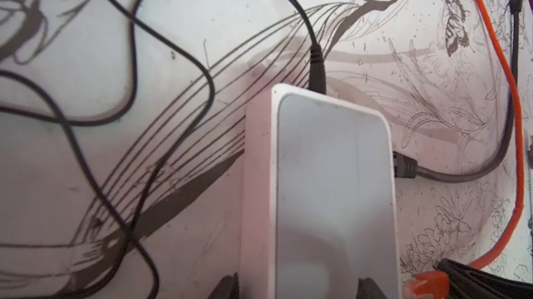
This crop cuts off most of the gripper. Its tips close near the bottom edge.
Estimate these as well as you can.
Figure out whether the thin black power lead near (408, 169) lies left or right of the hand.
Pretty sure it's right.

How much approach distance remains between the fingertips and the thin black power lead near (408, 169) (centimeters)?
6.8 cm along the approach axis.

